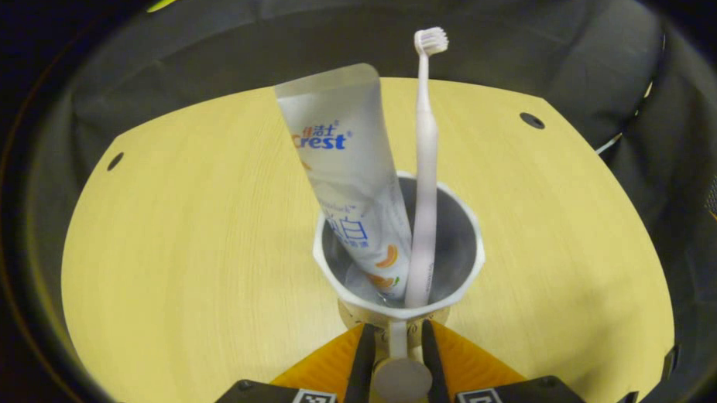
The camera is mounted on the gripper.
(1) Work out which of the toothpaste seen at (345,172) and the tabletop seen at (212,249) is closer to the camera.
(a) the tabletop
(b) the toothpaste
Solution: b
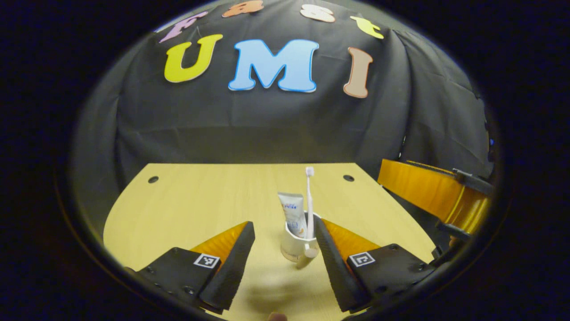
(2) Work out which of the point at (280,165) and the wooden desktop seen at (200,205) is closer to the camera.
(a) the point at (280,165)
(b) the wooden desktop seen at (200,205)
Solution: b
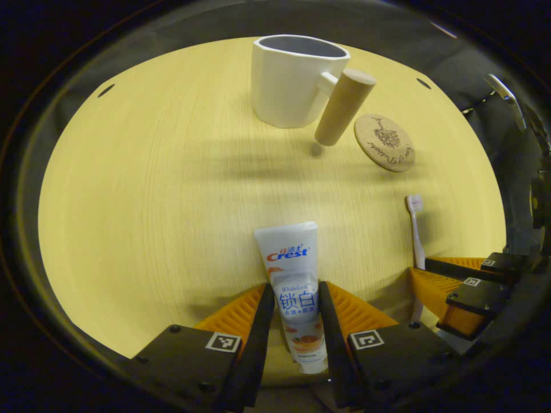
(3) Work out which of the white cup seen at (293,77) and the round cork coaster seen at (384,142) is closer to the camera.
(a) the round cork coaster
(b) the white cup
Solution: b
